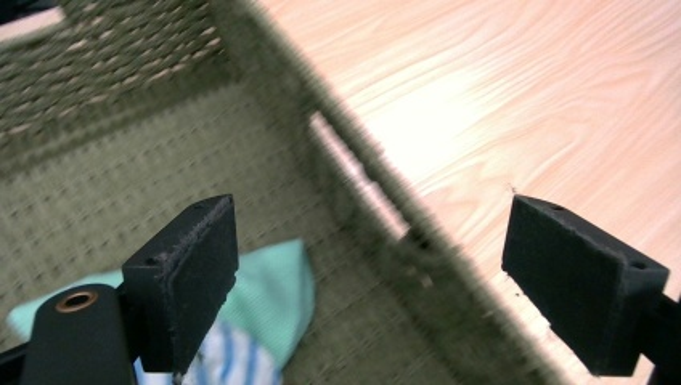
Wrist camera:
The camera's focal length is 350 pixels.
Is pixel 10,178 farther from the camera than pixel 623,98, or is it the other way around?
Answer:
pixel 623,98
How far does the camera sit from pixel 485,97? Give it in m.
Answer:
0.307
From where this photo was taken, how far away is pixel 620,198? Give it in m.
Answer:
0.276
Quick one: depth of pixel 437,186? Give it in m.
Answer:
0.269
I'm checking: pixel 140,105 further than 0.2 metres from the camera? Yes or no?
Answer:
yes
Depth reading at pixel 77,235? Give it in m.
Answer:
0.235
